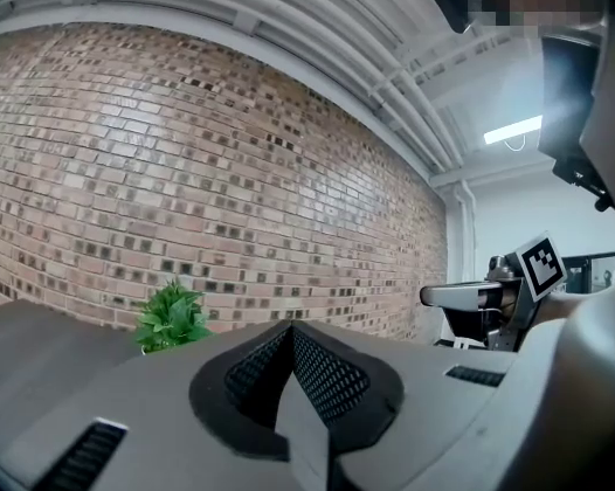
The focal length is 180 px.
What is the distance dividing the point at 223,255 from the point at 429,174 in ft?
9.120

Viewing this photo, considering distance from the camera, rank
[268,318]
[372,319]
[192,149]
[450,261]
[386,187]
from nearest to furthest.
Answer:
[192,149], [268,318], [372,319], [386,187], [450,261]

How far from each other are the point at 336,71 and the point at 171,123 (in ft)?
4.438

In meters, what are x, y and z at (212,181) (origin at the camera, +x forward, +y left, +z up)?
(0.663, 0.406, 0.269)

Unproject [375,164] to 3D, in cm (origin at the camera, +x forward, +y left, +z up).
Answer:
(136.0, -58.7, 67.6)

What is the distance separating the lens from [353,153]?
1.198 metres

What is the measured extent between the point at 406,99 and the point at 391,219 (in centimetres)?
102.3

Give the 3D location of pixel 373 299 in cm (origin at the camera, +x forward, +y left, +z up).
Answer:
(127.2, -49.2, -40.8)

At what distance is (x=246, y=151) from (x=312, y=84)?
837mm

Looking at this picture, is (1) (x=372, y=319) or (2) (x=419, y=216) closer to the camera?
(1) (x=372, y=319)

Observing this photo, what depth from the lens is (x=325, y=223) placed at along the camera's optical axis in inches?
39.96

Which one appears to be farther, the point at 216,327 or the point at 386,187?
the point at 386,187

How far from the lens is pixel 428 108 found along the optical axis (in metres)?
1.114

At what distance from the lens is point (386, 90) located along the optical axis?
1.060 m

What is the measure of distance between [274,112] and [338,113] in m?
0.581

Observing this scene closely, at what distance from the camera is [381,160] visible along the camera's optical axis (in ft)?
4.663

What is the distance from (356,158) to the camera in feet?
3.968

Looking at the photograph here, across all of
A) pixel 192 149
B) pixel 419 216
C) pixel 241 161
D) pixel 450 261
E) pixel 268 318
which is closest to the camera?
pixel 192 149

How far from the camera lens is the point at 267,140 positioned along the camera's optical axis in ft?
2.650

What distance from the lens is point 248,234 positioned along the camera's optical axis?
758mm

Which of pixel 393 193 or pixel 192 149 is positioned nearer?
pixel 192 149

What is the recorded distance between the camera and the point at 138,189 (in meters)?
0.491

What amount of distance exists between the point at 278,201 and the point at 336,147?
613 millimetres
